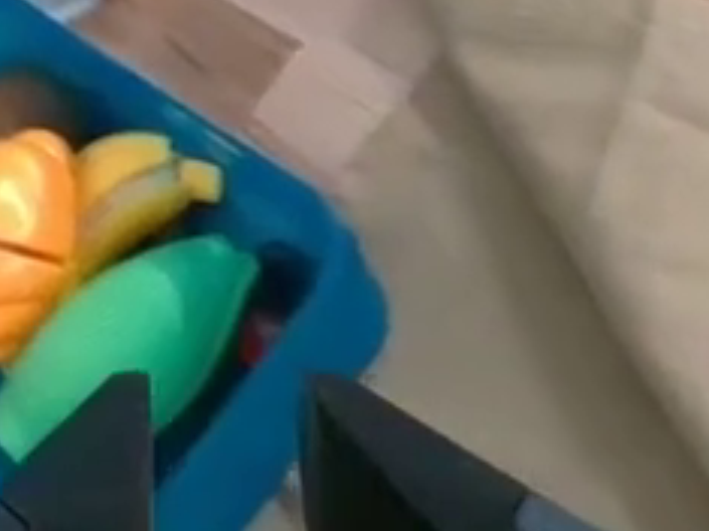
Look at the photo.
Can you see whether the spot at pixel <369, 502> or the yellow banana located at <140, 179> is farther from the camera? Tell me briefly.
That's the yellow banana located at <140, 179>.
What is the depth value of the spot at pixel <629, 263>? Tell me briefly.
Roughly 260 mm from the viewpoint.
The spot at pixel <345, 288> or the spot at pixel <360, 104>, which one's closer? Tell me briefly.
The spot at pixel <345, 288> is in front.
